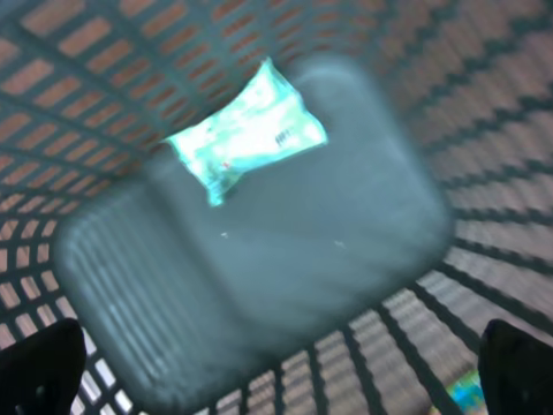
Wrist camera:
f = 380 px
> In which lateral direction, left or right, does the pale green packet sit relative to the gripper?
left
> How far back from the lens is the pale green packet? (Unit: metres) Digits only.
0.318
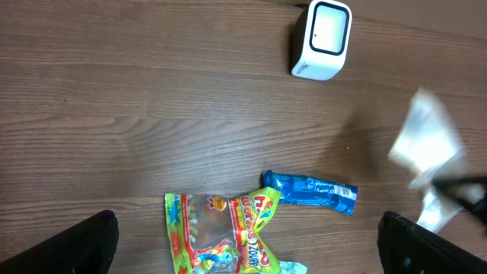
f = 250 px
> In which lateral direction, left or right, does the blue wrapper at [305, 190] sit relative to the gripper?
right
> How far back from the lens is the blue wrapper at [305, 190]? (Unit: metres) Digits only.
0.419
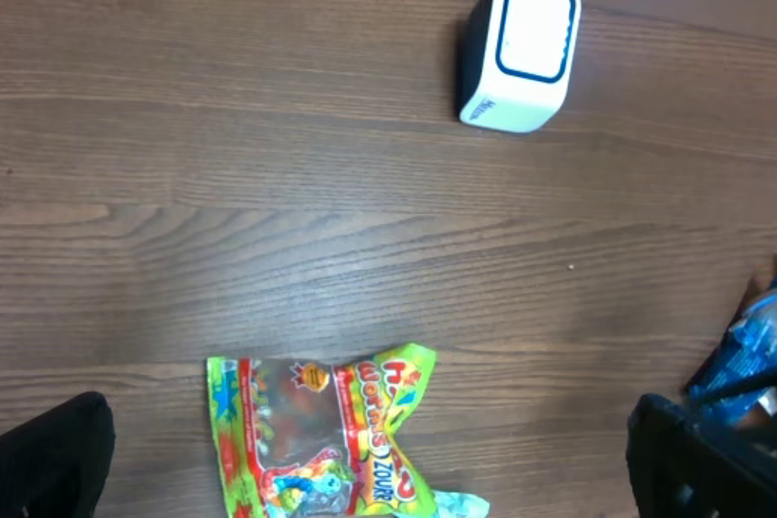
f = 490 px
> In which lateral direction, left or right, does the packet at [309, 417] sit relative to the gripper?
left
> How far back from the lens is the packet at [309, 417]? (Unit: metres) Digits only.
0.357
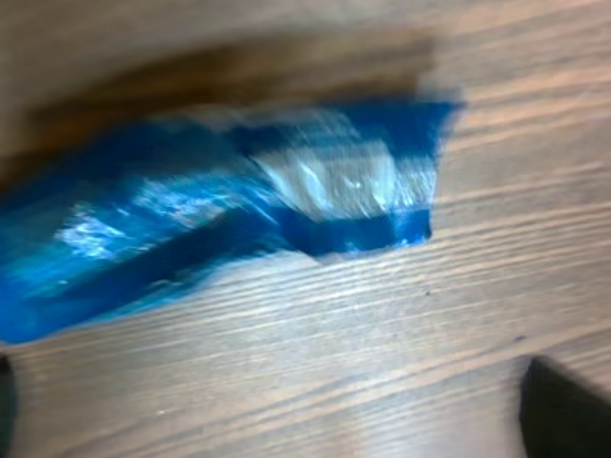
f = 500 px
> In which lateral direction, left or right, does the blue wrapper sit relative to the gripper?
left
> How far back from the lens is the blue wrapper? (Unit: metres) Digits only.
0.134
